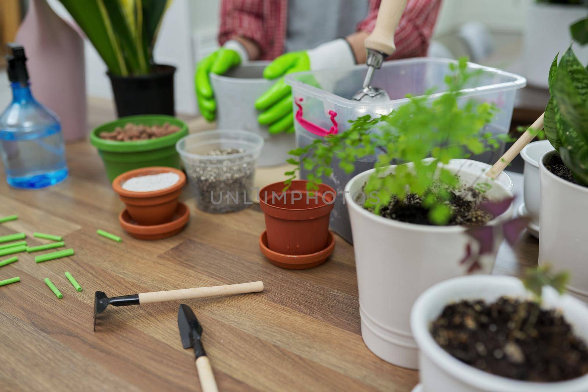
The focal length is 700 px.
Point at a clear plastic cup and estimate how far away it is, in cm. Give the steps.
Location: (221, 167)
Opposite edges: (215, 130), (228, 211)
Size in the image = √((228 - 215)² + (211 - 130)²) = 82 px
Actual size ≈ 10.3 cm
Depth = focal length · actual size / size in the image = 700 · 10.3 / 82 = 87.9 cm
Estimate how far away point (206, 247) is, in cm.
81.3
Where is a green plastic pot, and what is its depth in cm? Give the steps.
Location: (138, 148)
Opposite edges: (98, 152), (186, 135)
Size in the image = √((186 - 98)² + (152 - 135)²) = 90 px
Actual size ≈ 11.9 cm
Depth = focal length · actual size / size in the image = 700 · 11.9 / 90 = 92.6 cm
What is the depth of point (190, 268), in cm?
77.4
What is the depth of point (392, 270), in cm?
60.8
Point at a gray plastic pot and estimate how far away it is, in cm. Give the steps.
Location: (244, 110)
Opposite edges: (228, 71), (279, 163)
Size in the image = √((279 - 228)² + (163 - 71)²) = 105 px
Actual size ≈ 14.6 cm
Depth = focal length · actual size / size in the image = 700 · 14.6 / 105 = 97.3 cm
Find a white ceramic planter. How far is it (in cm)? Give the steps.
Location: (403, 267)
Opposite edges: (370, 348), (451, 164)
Size in the image = √((451 - 370)² + (348 - 164)²) = 201 px
Actual size ≈ 17.4 cm
Depth = focal length · actual size / size in the image = 700 · 17.4 / 201 = 60.6 cm
